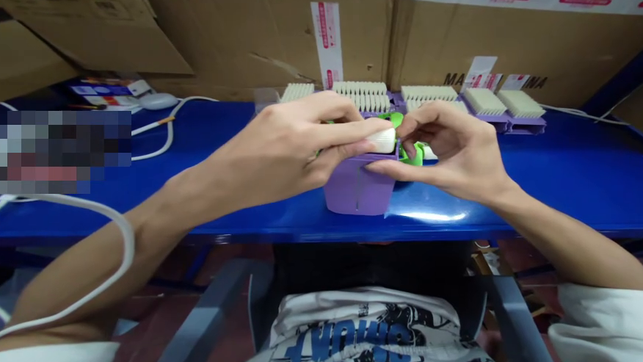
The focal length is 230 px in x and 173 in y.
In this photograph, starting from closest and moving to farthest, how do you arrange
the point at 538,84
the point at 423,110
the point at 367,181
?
the point at 423,110 → the point at 367,181 → the point at 538,84

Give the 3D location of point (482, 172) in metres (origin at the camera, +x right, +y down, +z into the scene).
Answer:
(0.128, -0.009, 0.161)

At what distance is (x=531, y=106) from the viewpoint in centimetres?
34.8

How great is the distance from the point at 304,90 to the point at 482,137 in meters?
0.392

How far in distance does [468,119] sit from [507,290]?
17.70 inches

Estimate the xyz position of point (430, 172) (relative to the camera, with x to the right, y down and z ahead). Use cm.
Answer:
(8.8, -0.9, 17.1)

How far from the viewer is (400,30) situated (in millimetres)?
366

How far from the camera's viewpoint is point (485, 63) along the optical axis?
381 millimetres

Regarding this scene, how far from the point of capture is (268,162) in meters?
0.143

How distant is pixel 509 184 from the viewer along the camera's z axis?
167mm

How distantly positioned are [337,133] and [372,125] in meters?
0.036

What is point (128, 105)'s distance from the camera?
55.0 centimetres

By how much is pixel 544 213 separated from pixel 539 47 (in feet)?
1.411

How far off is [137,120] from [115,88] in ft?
0.259

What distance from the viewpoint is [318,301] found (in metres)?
0.419

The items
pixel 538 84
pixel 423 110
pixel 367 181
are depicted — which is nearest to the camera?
pixel 423 110

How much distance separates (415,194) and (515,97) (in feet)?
1.137

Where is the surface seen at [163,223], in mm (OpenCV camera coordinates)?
(-99, 36, 176)

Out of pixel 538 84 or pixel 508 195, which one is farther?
pixel 538 84

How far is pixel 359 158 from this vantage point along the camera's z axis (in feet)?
0.631

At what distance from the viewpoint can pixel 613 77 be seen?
0.347 m

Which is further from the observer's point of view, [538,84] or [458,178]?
[538,84]
